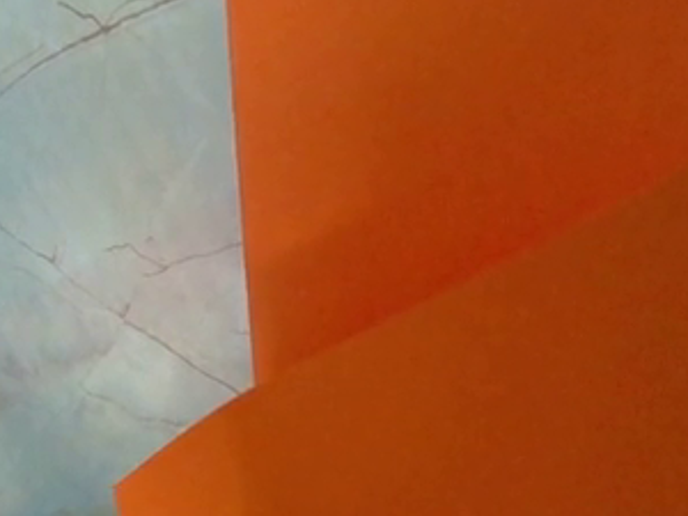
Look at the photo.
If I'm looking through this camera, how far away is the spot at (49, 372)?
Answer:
Estimated at 5.6 inches.
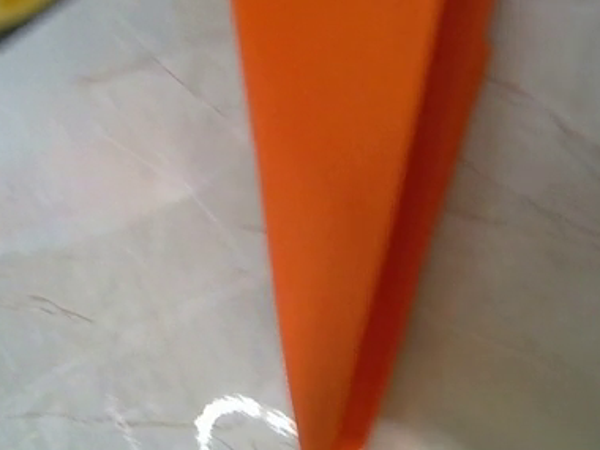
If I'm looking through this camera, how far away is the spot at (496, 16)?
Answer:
Estimated at 3.0 inches.
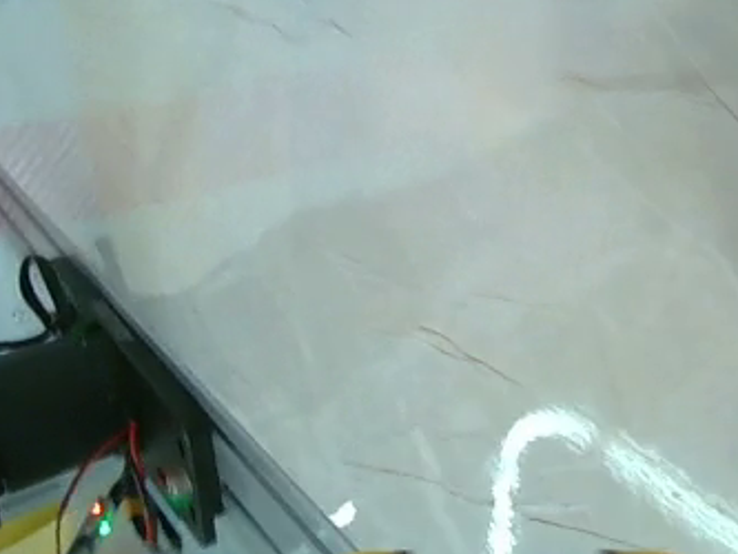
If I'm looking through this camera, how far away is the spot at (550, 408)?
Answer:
Estimated at 6.4 inches.
